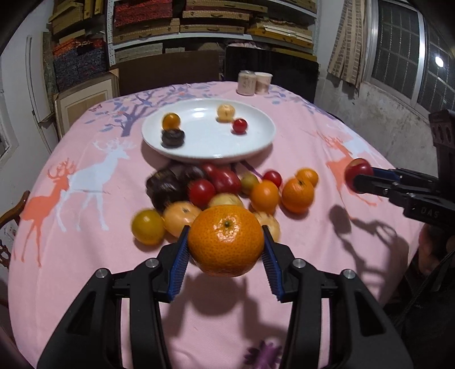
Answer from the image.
Before the grasp: does the orange fit within a 2cm grip aperture?
No.
